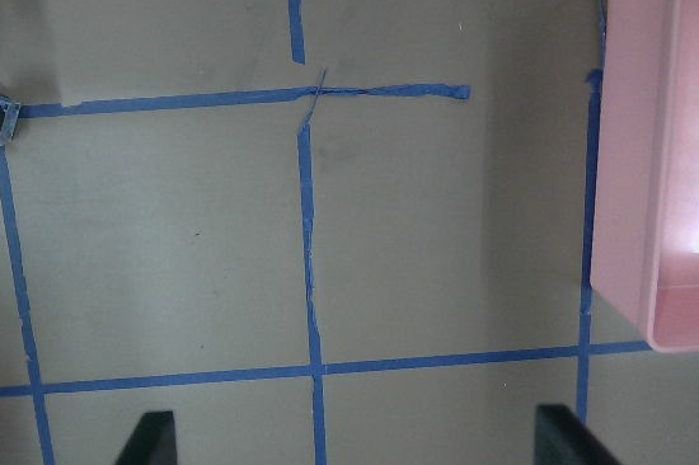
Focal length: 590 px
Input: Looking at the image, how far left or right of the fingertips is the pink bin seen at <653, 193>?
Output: Right 218 mm.
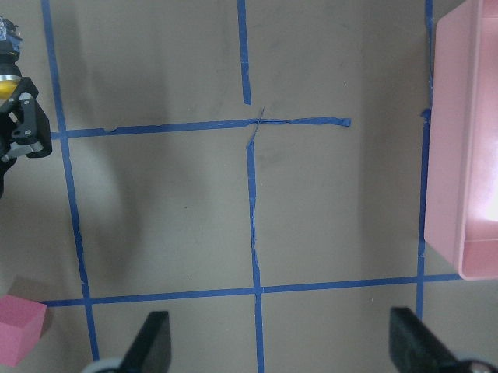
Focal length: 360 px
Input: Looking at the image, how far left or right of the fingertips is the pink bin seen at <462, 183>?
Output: Right 220 mm.
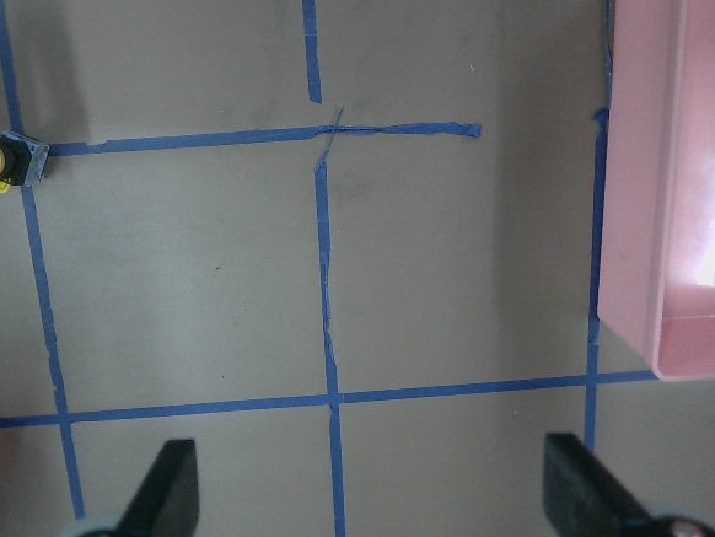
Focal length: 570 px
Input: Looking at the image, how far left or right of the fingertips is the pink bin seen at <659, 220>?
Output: Right 218 mm.
